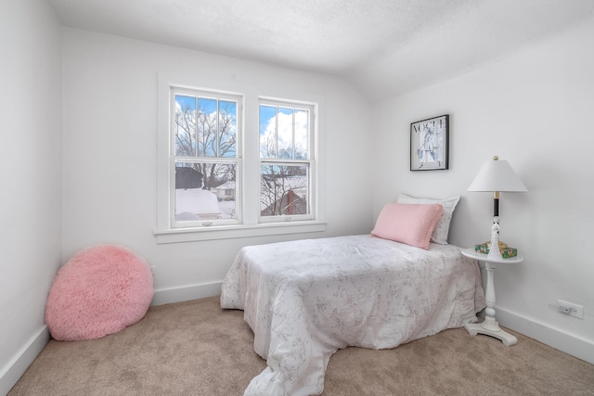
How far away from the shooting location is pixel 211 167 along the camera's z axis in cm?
299

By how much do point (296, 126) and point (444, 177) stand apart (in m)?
1.72

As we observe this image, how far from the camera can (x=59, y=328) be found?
2.03 meters

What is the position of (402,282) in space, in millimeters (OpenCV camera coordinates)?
(772, 619, 2062)

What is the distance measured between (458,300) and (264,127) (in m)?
2.54

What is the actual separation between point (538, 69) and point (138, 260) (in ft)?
11.8

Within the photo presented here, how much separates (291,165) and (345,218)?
37.9 inches

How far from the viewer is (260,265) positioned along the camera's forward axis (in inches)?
81.0

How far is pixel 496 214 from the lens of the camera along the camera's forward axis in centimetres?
217

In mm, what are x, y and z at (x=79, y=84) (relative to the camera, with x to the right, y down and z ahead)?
(-1875, -975, 2426)

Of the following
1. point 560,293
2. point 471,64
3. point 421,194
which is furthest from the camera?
point 421,194

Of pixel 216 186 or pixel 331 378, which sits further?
pixel 216 186

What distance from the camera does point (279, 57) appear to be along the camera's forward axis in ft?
9.73

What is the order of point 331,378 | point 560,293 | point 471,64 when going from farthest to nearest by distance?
point 471,64, point 560,293, point 331,378

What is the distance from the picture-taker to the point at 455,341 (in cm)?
207

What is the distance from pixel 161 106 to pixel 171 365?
219 cm

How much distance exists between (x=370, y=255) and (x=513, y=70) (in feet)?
6.20

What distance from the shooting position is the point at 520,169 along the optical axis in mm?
2232

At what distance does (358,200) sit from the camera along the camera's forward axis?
12.0ft

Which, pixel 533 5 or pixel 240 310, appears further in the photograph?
pixel 240 310

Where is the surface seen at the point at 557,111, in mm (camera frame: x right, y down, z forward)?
(1867, -619, 2020)

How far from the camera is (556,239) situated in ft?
6.70

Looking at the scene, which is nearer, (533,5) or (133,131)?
(533,5)
